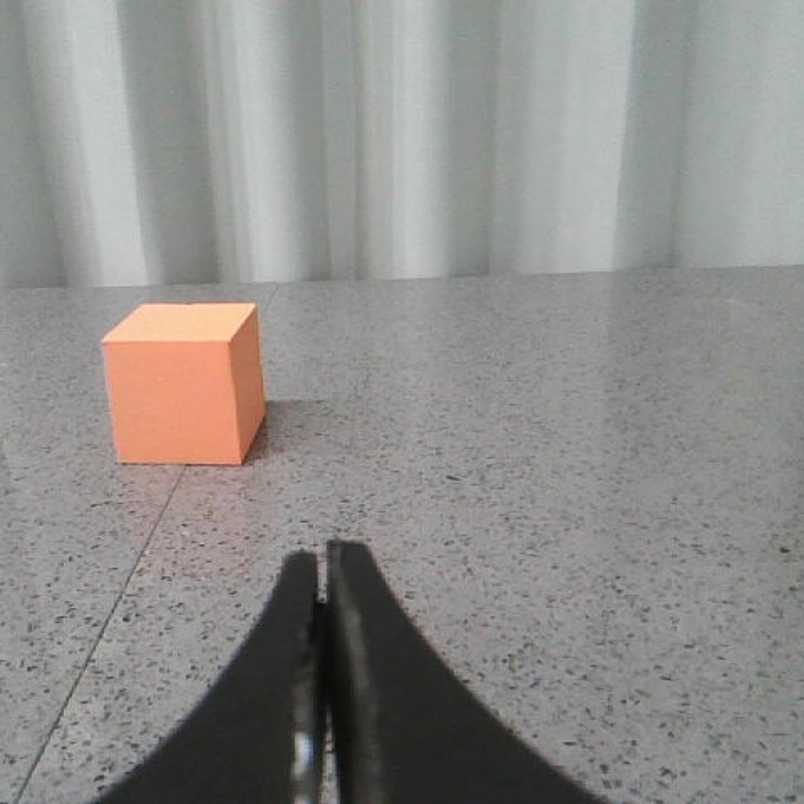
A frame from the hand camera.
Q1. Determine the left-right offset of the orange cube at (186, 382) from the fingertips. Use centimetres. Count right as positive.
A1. -6.3

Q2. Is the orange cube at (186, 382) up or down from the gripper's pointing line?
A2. down

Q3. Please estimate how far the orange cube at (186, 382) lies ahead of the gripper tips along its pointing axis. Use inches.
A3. 10.0

